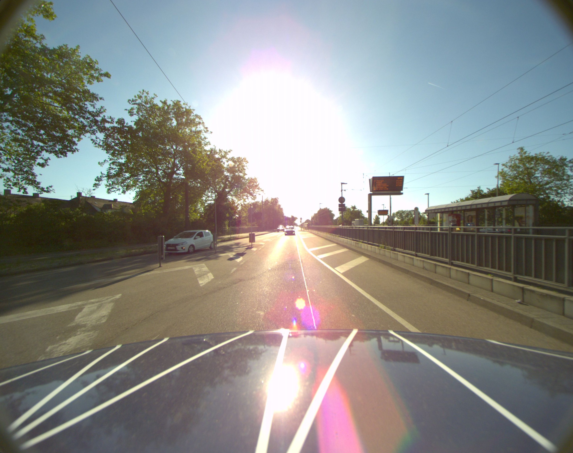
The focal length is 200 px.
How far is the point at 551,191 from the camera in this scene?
24.7 meters

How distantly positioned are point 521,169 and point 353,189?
912 inches

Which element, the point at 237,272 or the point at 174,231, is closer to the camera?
the point at 237,272

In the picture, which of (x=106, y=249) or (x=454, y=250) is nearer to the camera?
(x=454, y=250)

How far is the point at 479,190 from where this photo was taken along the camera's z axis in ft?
110

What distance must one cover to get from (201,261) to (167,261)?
2.03 metres

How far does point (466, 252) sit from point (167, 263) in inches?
453

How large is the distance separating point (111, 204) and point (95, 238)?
60.2m

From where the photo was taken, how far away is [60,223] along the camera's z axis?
13643mm

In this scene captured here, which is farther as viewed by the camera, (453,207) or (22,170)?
(453,207)

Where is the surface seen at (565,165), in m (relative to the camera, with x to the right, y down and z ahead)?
(33.85, -7.73, 24.48)

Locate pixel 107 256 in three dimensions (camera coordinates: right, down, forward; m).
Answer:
(-10.88, 1.67, 12.18)

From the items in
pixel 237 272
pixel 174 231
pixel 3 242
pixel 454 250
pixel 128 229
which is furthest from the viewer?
pixel 174 231

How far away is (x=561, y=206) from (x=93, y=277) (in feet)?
131

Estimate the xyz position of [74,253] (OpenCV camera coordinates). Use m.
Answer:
(-13.91, 1.63, 13.13)

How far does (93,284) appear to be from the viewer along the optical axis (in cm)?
650

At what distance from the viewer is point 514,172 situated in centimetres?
2616

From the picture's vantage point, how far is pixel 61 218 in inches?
560

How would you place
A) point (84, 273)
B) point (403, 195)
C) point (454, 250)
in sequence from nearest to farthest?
point (454, 250) < point (84, 273) < point (403, 195)

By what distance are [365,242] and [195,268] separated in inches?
335

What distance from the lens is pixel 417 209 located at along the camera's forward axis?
2536 centimetres

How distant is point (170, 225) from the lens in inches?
899

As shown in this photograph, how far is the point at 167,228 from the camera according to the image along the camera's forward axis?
22359 millimetres
